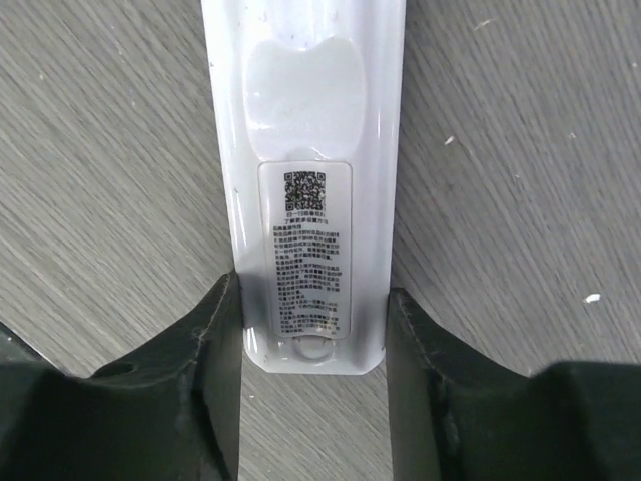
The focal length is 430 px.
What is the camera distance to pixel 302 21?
9.7cm

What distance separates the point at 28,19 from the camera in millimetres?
119

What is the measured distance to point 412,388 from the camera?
0.303 feet

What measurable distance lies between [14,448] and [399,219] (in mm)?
119

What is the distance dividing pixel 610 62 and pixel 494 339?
0.098 metres

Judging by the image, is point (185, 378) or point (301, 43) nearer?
point (185, 378)

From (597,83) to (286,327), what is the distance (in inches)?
4.52

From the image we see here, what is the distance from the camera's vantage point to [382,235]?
0.122 meters

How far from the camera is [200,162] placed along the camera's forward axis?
0.135m

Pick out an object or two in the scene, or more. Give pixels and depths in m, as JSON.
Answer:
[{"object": "printed label", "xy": [305, 251], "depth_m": 0.121}]

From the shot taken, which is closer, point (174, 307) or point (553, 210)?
point (553, 210)

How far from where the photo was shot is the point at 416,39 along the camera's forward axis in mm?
118

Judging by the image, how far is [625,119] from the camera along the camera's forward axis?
125 millimetres

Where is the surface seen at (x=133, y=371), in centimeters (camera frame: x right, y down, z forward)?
(-3.1, 2.1, 7.1)

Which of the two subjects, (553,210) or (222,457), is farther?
(553,210)

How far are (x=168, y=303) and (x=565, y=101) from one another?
145 mm

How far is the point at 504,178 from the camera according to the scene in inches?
5.28

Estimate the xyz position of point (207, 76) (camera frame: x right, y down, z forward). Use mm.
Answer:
(-32, -47, 124)
